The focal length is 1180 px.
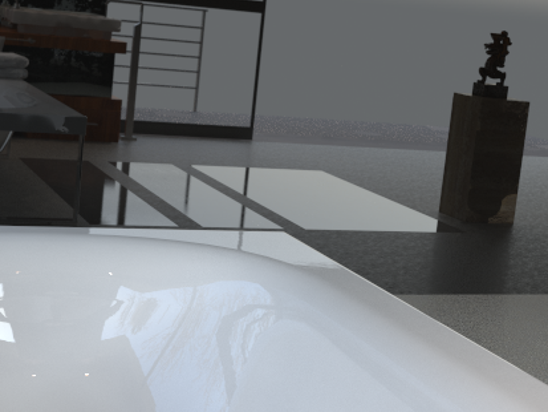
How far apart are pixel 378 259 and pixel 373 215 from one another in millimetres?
182

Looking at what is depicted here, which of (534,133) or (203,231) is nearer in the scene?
(203,231)

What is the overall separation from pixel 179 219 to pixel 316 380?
76.8 inches

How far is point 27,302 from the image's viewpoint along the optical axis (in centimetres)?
275

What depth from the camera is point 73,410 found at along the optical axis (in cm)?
273

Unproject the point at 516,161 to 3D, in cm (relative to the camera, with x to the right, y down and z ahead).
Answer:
(100, -18, 483)

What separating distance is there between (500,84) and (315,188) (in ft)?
2.93

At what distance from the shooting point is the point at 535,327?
445 cm

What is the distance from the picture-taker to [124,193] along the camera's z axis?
13.9ft

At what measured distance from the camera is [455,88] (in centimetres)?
465

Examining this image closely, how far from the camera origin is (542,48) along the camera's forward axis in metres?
4.76

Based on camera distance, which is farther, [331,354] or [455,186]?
[455,186]

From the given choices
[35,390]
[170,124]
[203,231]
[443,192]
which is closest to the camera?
[35,390]

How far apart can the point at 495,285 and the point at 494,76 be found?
0.87 metres

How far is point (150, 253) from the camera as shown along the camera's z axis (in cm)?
287

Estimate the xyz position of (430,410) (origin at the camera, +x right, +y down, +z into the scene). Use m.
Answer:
(0.28, 0.36, 2.08)

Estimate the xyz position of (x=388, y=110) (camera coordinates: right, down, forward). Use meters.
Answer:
(0.44, -0.37, 4.56)

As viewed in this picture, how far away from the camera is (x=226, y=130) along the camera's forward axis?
4.32 meters

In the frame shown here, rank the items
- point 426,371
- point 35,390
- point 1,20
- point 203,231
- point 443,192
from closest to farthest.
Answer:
1. point 426,371
2. point 35,390
3. point 203,231
4. point 1,20
5. point 443,192

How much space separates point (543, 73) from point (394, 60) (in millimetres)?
690

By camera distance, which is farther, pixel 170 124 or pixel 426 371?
pixel 170 124

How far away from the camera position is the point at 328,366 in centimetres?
243

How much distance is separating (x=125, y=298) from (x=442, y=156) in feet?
7.12
